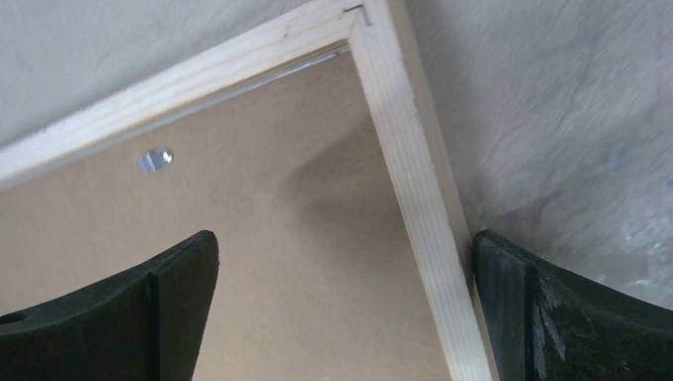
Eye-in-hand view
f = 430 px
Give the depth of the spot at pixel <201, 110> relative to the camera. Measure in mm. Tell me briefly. Roughly 180 mm from the viewpoint.
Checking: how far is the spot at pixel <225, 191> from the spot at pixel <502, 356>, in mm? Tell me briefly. Best guess: 125 mm.
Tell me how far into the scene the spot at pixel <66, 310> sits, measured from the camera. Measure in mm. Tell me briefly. About 81 mm.
